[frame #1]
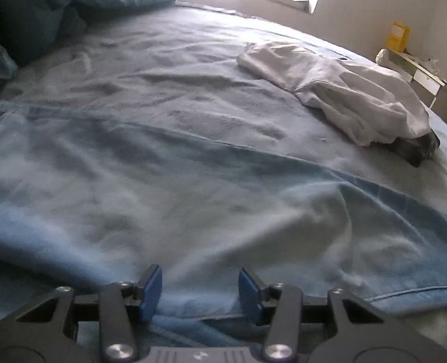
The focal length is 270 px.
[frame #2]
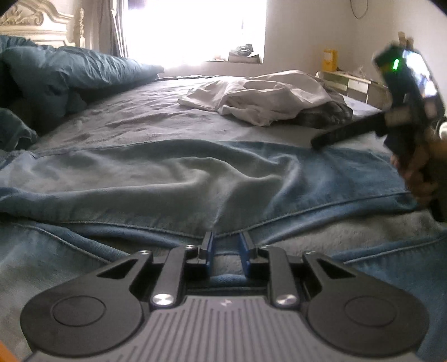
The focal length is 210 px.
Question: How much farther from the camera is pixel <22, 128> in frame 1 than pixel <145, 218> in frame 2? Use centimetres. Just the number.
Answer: 5.8

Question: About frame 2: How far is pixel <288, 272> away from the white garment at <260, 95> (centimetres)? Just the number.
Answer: 36.6

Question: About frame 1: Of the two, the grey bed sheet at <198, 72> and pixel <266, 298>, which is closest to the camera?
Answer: pixel <266, 298>

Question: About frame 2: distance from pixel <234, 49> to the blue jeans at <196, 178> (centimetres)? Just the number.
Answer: 249.4

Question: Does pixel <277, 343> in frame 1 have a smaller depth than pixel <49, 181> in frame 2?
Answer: Yes.

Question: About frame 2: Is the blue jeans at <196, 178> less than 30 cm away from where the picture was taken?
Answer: Yes.

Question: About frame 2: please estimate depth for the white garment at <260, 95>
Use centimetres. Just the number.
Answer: 36.9

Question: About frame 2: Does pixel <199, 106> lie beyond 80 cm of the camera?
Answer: No.

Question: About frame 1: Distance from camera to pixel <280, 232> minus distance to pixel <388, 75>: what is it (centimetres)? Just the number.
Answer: -23.6

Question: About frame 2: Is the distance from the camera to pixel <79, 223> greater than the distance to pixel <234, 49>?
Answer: No.

